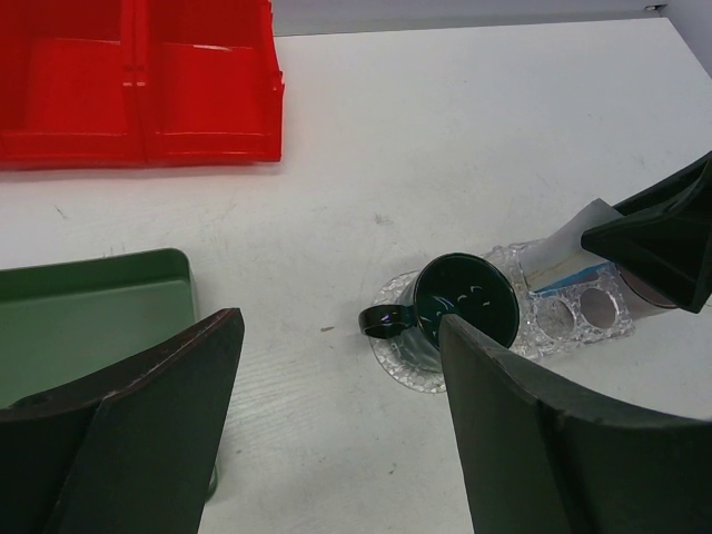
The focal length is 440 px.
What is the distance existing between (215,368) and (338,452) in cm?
26.7

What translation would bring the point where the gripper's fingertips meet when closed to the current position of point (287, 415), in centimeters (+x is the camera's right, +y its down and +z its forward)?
(-5.0, 10.1, 21.1)

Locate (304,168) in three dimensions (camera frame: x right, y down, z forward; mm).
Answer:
(-51, -107, 453)

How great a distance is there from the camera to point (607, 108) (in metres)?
0.60

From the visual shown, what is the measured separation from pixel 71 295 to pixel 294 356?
189mm

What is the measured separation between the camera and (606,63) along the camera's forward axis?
635mm

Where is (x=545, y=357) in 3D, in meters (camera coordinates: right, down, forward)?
(0.191, 0.085, 0.433)

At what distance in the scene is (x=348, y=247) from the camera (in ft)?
1.41

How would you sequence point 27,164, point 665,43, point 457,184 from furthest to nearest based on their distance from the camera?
point 665,43
point 457,184
point 27,164

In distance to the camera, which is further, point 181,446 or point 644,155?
point 644,155

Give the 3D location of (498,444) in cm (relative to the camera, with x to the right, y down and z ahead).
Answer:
(2.9, 3.5, 8.7)

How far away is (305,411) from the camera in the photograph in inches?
14.39

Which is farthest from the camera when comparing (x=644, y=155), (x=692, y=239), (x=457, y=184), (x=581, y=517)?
(x=644, y=155)

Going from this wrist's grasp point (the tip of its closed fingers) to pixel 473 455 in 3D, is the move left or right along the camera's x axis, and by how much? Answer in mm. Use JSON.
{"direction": "right", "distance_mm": 34}

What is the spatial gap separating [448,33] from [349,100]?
0.649ft

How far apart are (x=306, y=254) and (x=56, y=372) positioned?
224 mm

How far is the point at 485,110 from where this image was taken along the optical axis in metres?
0.54

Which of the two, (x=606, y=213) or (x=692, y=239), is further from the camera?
(x=606, y=213)

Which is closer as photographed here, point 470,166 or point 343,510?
point 343,510

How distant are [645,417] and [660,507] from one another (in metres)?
0.02

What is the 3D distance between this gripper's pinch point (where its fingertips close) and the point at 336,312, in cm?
25.5

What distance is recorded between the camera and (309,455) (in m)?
0.35

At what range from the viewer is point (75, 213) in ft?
1.26

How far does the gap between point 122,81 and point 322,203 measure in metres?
0.20

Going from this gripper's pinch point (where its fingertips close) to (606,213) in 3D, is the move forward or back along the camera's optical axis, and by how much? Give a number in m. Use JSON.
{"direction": "forward", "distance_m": 0.134}

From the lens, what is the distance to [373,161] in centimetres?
47.6

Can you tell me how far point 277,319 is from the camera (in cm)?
38.9
